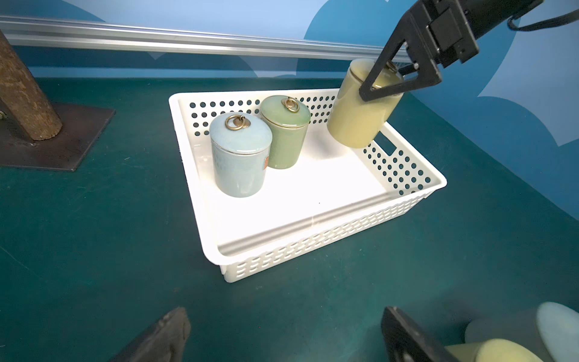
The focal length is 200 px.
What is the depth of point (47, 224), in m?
0.229
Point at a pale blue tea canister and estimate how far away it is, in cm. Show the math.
Position in the image: (240, 133)
Opposite edges: (240, 112), (240, 197)
Size in the image = 197 - 112 = 85 px
Real size ~ 10.6 cm
Distance = focal length * real size / size in the image = 200 * 10.6 / 85 = 24.9 cm
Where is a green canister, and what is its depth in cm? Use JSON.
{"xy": [284, 112], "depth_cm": 28.7}
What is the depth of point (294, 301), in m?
0.232
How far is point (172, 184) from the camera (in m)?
0.291
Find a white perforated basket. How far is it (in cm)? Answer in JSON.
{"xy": [342, 191], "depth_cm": 34.3}
